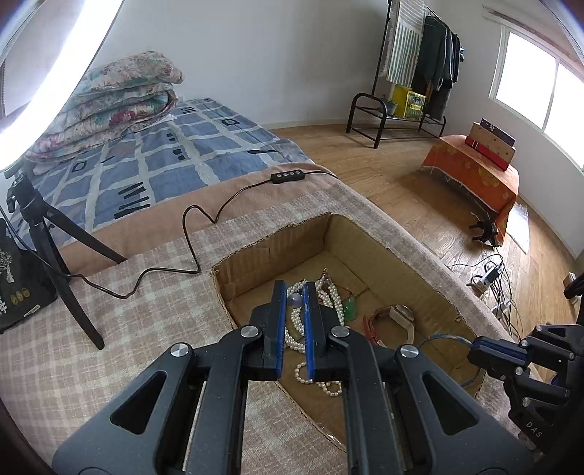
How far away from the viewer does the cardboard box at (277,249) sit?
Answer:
245 mm
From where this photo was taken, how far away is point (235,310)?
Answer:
223 mm
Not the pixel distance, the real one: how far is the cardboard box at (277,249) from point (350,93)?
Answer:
2024 mm
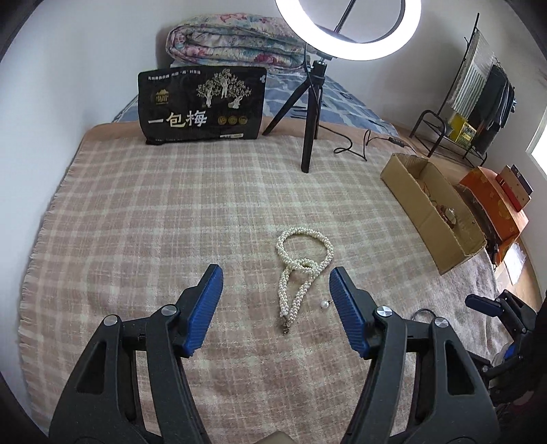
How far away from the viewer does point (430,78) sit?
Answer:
1330 mm
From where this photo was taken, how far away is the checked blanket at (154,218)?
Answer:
245 mm
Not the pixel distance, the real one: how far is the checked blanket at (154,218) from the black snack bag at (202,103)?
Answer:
221 mm
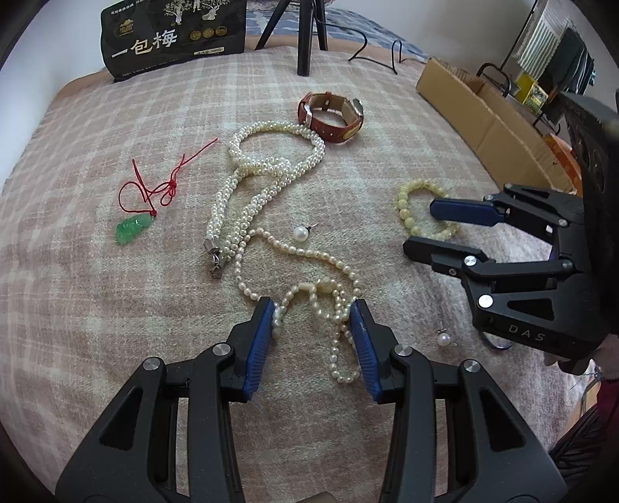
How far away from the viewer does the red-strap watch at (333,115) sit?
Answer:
207 mm
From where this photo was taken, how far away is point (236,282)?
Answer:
124 mm
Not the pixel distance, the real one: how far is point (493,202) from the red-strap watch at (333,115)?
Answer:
163 mm
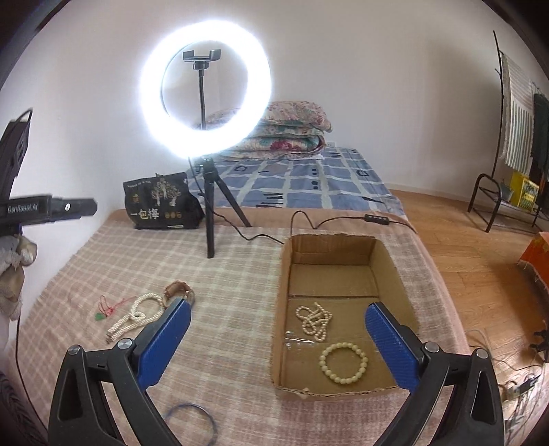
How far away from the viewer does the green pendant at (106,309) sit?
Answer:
298 mm
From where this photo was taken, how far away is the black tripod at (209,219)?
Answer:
425 mm
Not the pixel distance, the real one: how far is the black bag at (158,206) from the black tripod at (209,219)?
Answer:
195 mm
